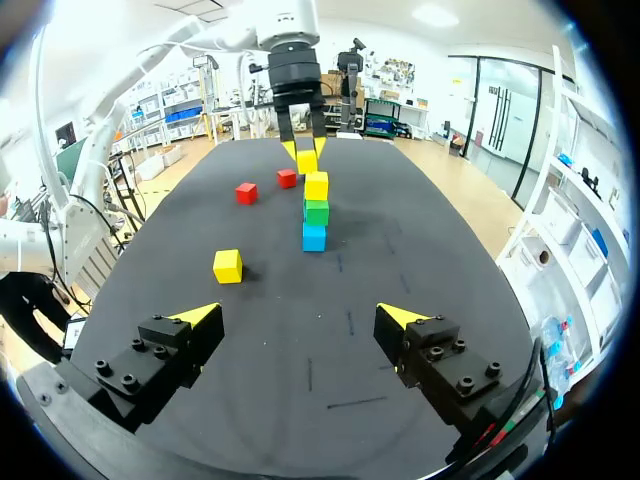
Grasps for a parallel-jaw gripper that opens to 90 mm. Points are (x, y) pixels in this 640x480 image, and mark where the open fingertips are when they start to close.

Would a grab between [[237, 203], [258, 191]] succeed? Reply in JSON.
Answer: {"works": true}

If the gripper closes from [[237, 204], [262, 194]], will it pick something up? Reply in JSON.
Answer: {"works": true}

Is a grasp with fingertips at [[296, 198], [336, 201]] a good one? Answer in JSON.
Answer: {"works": true}

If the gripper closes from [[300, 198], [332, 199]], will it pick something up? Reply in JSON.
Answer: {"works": true}

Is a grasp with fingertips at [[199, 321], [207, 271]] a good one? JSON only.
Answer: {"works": false, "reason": "misses"}

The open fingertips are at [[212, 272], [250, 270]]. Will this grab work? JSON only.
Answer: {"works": true}

